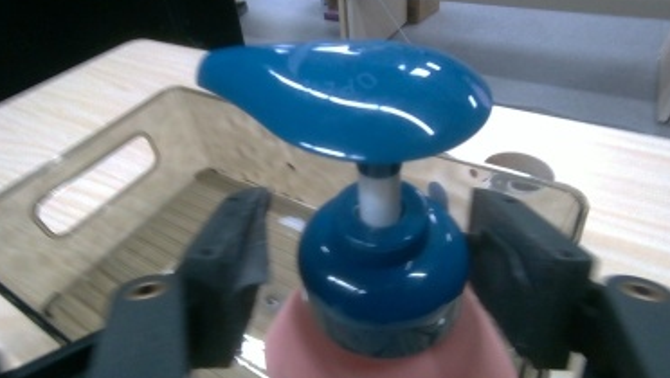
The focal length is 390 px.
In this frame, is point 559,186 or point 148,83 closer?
point 559,186

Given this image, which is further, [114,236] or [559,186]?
[114,236]

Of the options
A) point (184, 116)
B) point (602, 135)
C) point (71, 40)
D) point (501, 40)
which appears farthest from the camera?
point (501, 40)

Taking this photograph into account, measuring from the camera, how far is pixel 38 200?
0.22 m

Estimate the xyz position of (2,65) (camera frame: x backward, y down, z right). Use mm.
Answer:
(-858, -275, -741)

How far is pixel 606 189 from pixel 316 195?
198 mm

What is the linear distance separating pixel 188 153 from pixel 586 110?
1.54m

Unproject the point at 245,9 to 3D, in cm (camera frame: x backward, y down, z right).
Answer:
(-248.3, -114.4, -56.9)

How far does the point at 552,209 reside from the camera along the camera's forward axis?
0.17 m

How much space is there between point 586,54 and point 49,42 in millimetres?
1949

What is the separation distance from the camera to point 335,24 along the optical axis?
218.3 cm

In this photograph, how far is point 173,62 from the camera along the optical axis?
48.6cm

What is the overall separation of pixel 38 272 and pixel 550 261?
27.1cm

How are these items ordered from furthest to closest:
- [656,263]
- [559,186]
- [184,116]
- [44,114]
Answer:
1. [44,114]
2. [184,116]
3. [656,263]
4. [559,186]

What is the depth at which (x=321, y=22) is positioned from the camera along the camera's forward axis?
7.269 ft

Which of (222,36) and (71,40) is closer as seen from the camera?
(71,40)

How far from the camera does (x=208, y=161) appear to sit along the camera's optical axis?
312 millimetres

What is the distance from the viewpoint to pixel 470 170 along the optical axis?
0.649ft

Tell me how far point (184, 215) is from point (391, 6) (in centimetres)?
175.7

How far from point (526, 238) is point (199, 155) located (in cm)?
27.6

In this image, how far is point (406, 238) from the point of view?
6.5 centimetres

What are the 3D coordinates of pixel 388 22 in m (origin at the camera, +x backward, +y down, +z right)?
(-1.803, -0.769, 0.244)

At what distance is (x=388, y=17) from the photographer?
5.840 ft
